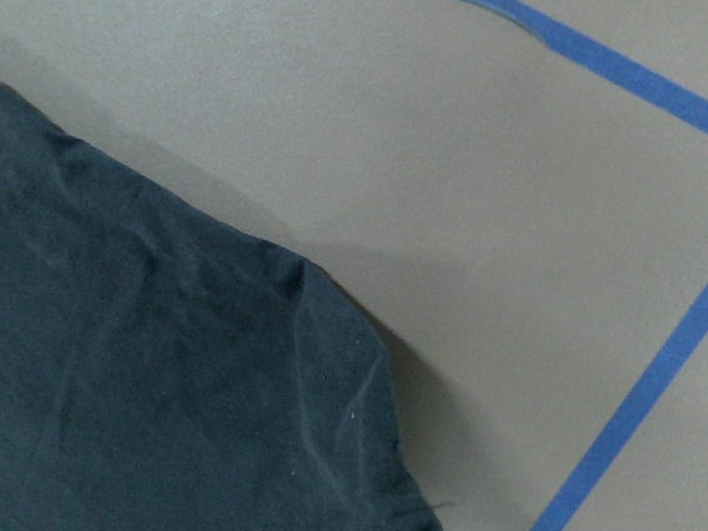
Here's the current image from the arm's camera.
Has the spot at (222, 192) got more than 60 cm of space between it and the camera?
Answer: No
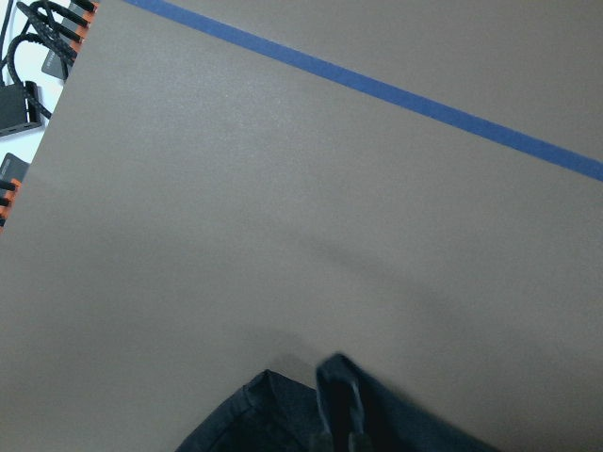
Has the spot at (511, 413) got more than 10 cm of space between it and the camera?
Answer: Yes
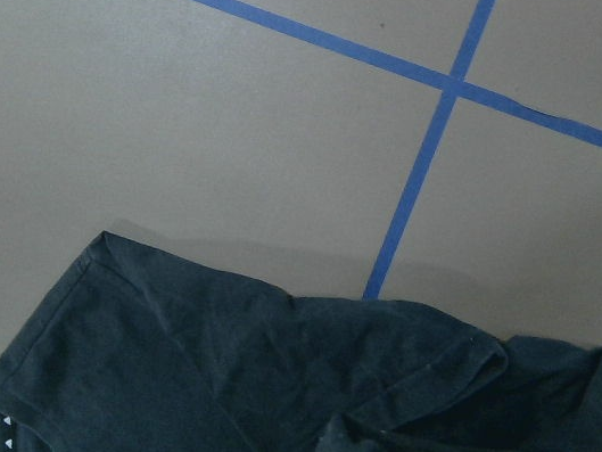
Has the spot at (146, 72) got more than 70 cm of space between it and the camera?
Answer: No
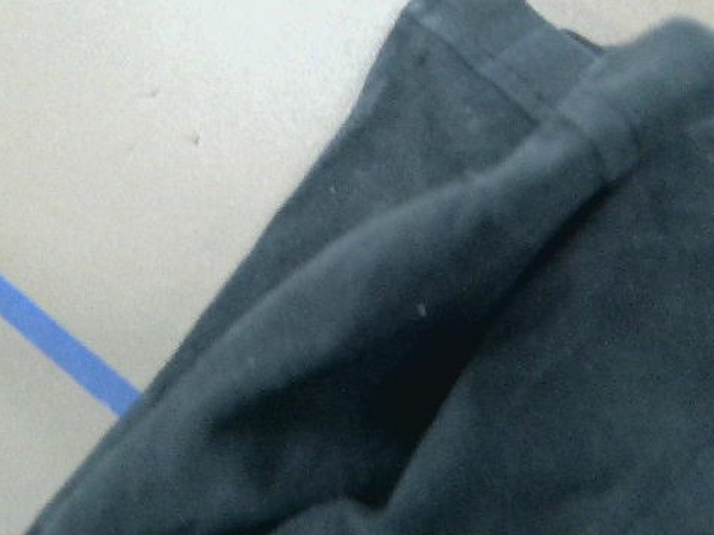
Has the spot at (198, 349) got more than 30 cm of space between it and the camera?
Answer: No
